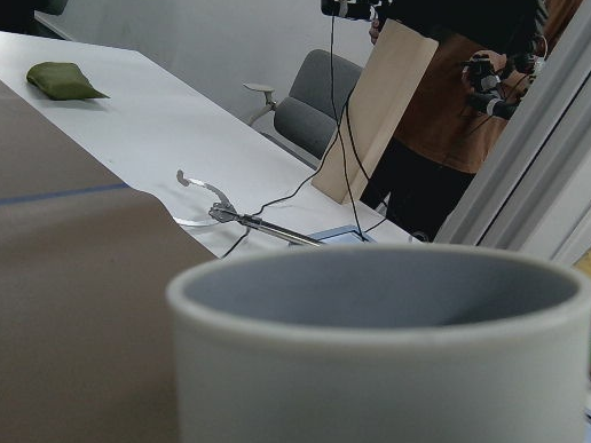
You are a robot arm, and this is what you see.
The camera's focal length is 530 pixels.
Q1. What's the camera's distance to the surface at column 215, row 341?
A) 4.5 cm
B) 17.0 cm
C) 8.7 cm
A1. C

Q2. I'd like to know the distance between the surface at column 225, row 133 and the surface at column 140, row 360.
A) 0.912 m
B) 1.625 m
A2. A

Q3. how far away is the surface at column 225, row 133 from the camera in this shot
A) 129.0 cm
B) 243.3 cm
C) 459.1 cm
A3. A

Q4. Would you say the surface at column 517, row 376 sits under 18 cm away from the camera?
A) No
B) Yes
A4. B

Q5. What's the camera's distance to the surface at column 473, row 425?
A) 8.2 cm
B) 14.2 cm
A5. A

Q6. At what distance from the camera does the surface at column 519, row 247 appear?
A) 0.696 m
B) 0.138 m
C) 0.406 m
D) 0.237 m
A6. C

